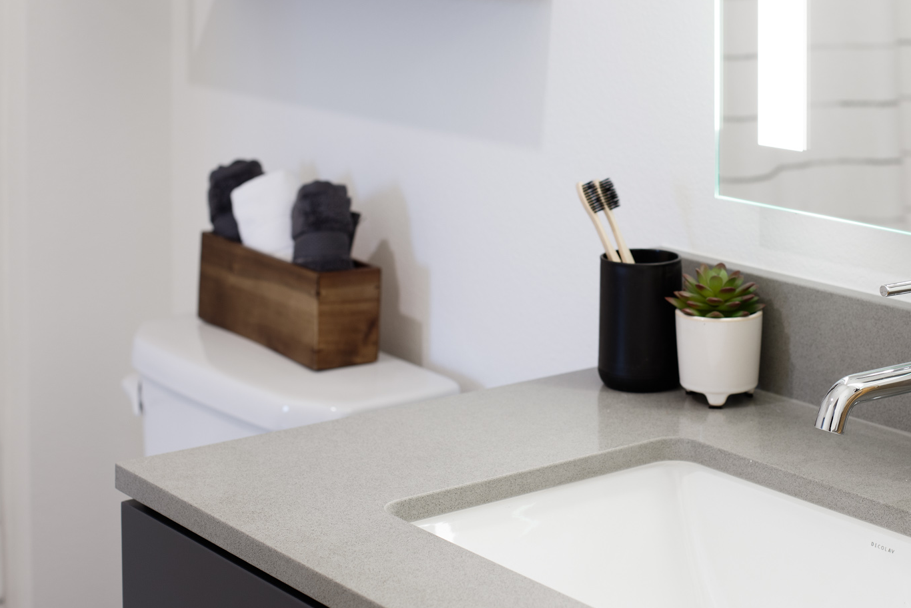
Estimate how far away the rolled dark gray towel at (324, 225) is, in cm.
159.9
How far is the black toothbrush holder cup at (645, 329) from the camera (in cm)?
127.3
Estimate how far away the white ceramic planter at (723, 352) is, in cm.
122.4
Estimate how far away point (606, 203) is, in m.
1.29
